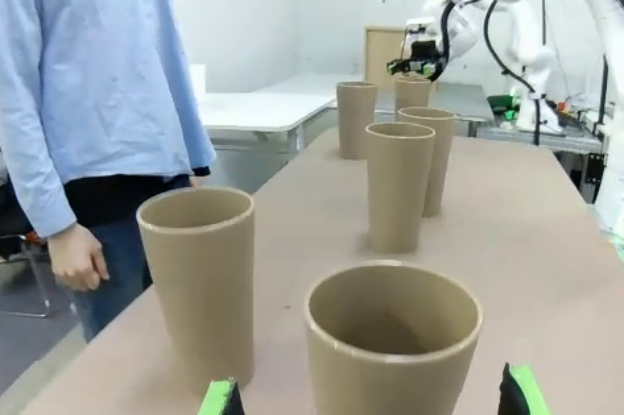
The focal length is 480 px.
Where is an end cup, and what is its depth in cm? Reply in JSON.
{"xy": [391, 380], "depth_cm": 19.4}
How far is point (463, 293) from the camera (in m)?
0.237
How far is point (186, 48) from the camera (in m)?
2.087
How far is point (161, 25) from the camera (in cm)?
75.0
